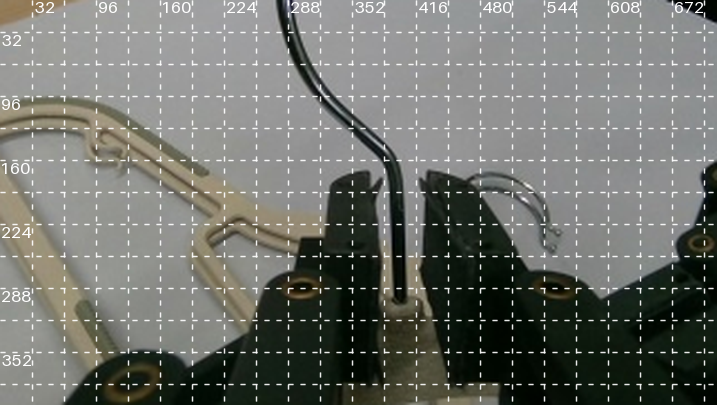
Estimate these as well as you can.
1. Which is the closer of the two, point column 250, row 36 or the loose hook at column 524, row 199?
Closer: the loose hook at column 524, row 199
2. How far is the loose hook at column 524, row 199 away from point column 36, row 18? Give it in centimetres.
The distance is about 32.9 centimetres.
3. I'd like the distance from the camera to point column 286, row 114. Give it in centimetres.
Point column 286, row 114 sits about 27.8 centimetres away.
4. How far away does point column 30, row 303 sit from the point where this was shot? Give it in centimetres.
Roughly 20.1 centimetres.
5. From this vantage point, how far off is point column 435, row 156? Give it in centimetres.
The depth is 26.9 centimetres.
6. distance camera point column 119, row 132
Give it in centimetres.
It's 25.3 centimetres away.
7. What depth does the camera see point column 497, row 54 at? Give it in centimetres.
It's about 32.8 centimetres away.
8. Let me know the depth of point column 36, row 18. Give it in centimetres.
Roughly 31.0 centimetres.
